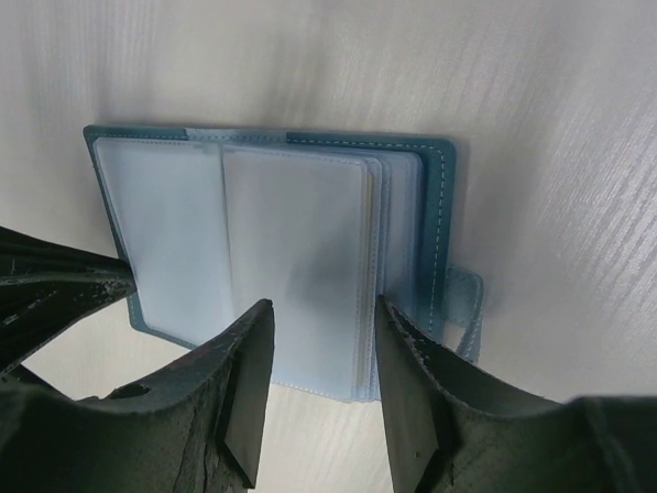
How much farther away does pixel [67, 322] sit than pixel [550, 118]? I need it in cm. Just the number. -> 7.8
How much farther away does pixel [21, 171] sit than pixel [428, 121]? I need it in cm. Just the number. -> 9.9
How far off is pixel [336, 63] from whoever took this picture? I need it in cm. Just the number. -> 13.8
